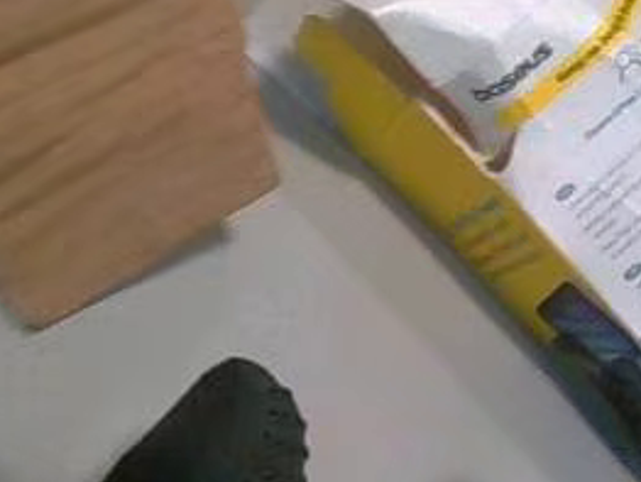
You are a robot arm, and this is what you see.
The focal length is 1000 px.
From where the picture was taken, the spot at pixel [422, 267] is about one hundred seventy-six millimetres away.
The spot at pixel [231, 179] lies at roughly one hundred thirty-three millimetres from the camera.
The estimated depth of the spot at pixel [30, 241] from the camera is one hundred eighteen millimetres.
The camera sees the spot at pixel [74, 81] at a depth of one hundred twenty-one millimetres.
